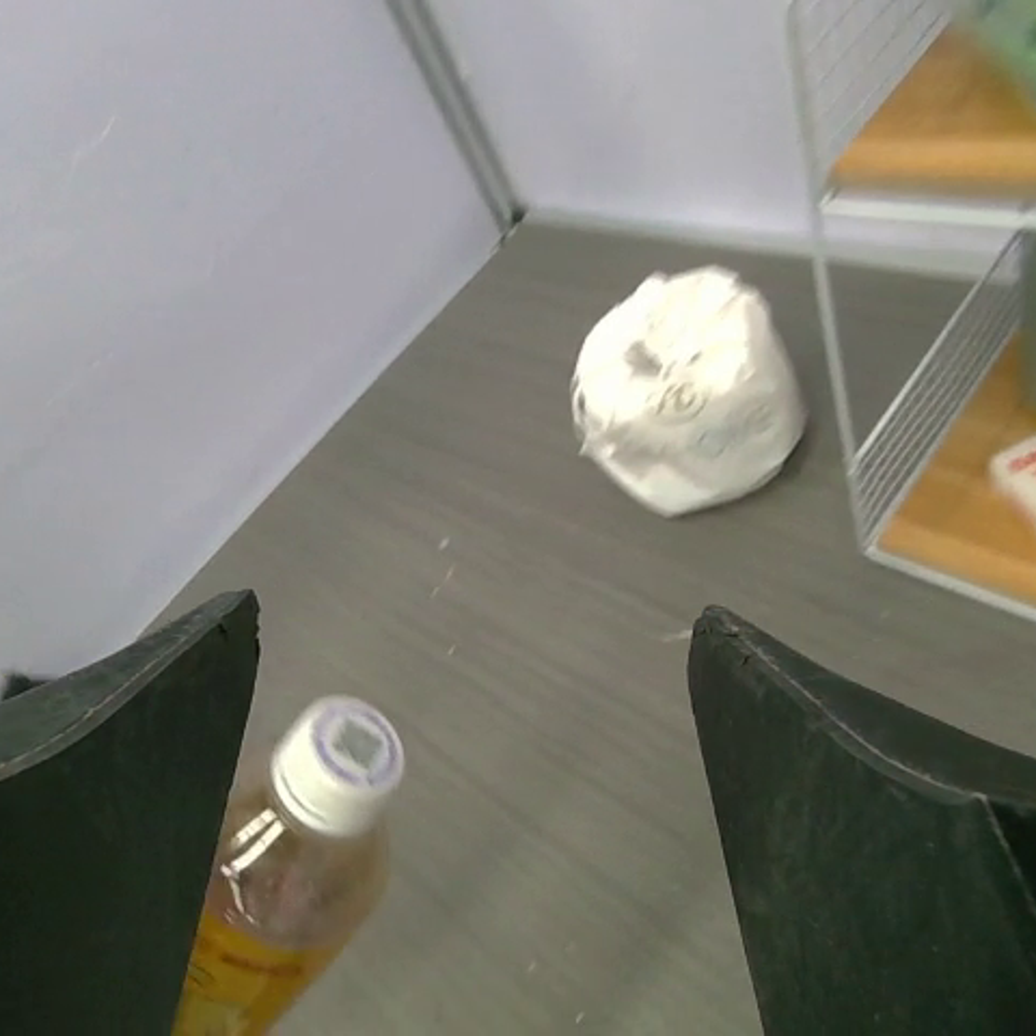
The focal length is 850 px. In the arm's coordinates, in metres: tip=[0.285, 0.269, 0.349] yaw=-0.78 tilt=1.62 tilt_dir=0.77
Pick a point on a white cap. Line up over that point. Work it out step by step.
White cap: at (339, 760)
Spot straight below the gripper: (798, 1022)
Error right in the picture ≈ -0.062 m
Error up in the picture ≈ 0.012 m
Picture right, in the arm's axes = (cos(yaw), sin(yaw)) = (cos(-0.78), sin(-0.78)) = (0.711, -0.703)
Picture up, in the arm's axes = (-sin(yaw), cos(yaw)) = (0.703, 0.711)
Move = error right × picture right + error up × picture up = -0.062 × (0.711, -0.703) + 0.012 × (0.703, 0.711) = (-0.036, 0.052) m
Goal = tip + move = (0.285, 0.269) + (-0.036, 0.052) = (0.249, 0.321) m
Length of the move = √((-0.036)² + 0.052²) = 0.063 m
Lined up already (within 0.02 m)? 0.063 ≥ 0.02, so no
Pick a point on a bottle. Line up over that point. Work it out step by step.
Bottle: at (296, 883)
Spot straight below the gripper: (798, 1022)
Error right in the picture ≈ -0.086 m
Error up in the picture ≈ -0.009 m (measured in the arm's xy plane; from this camera angle, the point appears above the landing spot)
Picture right, in the arm's axes = (cos(yaw), sin(yaw)) = (cos(-0.78), sin(-0.78)) = (0.711, -0.703)
Picture up, in the arm's axes = (-sin(yaw), cos(yaw)) = (0.703, 0.711)
Move = error right × picture right + error up × picture up = -0.086 × (0.711, -0.703) + (-0.009) × (0.703, 0.711) = (-0.067, 0.054) m
Goal = tip + move = (0.285, 0.269) + (-0.067, 0.054) = (0.218, 0.323) m
Length of the move = √((-0.067)² + 0.054²) = 0.086 m
Lined up already (within 0.02 m)? 0.086 ≥ 0.02, so no
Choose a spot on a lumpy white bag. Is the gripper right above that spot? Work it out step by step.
Lumpy white bag: at (689, 415)
Spot straight below the gripper: (798, 1022)
Error right in the picture ≈ 0.024 m (measured in the arm's xy plane; from this camera angle, the point appears left of the landing spot)
Error up in the picture ≈ 0.291 m
Picture right, in the arm's axes = (cos(yaw), sin(yaw)) = (cos(-0.78), sin(-0.78)) = (0.711, -0.703)
Picture up, in the arm's axes = (-sin(yaw), cos(yaw)) = (0.703, 0.711)
Move = error right × picture right + error up × picture up = 0.024 × (0.711, -0.703) + 0.291 × (0.703, 0.711) = (0.222, 0.190) m
Goal = tip + move = (0.285, 0.269) + (0.222, 0.190) = (0.507, 0.459) m
Length of the move = √(0.222² + 0.190²) = 0.292 m
Lined up (within 0.02 m)? 0.292 ≥ 0.02, so no
